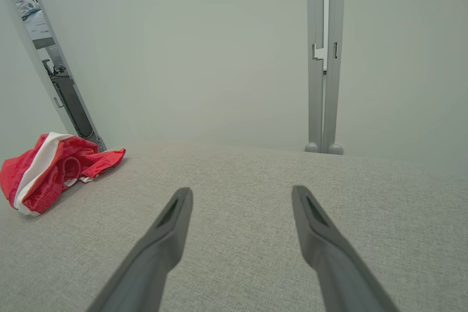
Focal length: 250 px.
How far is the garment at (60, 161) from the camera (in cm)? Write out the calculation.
Physical span ≈ 16.3 cm
Opposite edges: (5, 197), (91, 142)
Apparent span = sqrt((91 - 5)^2 + (197 - 142)^2) = 102 px
Depth = focal length * physical span / apparent span = 250 * 16.3 / 102 = 40.0 cm
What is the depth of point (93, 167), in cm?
43.9
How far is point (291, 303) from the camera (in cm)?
19.5
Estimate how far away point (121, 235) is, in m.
0.298
